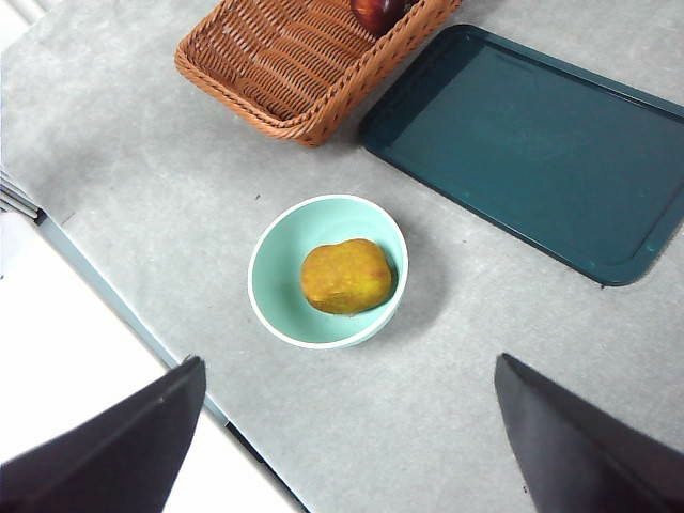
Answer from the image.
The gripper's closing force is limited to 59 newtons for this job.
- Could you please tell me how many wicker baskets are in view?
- There is one wicker basket in view.
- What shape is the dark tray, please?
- Rectangular with rounded corners
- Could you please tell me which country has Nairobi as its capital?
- Kenya
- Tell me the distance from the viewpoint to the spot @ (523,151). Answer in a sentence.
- The range from the camera to the spot @ (523,151) is 404 mm.
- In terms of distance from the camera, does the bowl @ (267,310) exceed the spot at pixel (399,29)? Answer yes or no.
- No.
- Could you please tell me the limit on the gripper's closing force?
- 59 newtons
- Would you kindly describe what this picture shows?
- A robot's gripper is above a grey surface with a pale green bowl holding a yellowish-brown lumpy object, a brown wicker basket with a dark red item in it, and a dark teal tray.
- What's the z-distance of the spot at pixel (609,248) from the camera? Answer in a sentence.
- From the viewpoint of this photo, the spot at pixel (609,248) is 354 mm away.
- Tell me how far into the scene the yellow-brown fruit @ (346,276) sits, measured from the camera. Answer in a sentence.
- The yellow-brown fruit @ (346,276) has a depth from the camera of 350 mm.
